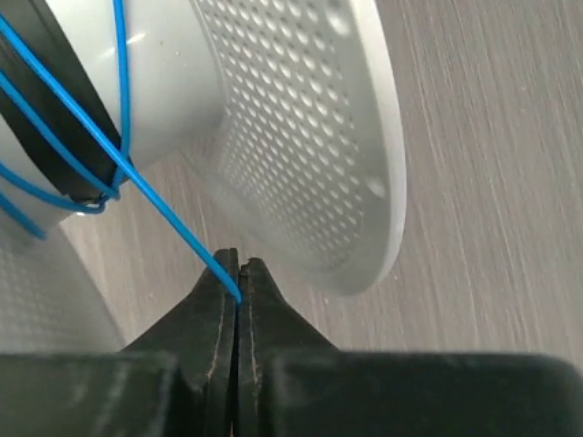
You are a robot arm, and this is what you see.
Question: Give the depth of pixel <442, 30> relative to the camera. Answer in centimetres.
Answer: Maybe 49.1cm.

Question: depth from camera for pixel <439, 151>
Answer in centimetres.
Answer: The camera is 48.0cm from pixel <439, 151>.

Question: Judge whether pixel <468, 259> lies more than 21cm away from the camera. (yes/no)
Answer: yes

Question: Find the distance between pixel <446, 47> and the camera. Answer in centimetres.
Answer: Around 49.0cm.

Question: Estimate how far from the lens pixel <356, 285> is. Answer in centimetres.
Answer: It's 13.6cm away.

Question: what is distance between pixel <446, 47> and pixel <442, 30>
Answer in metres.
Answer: I get 0.016m.

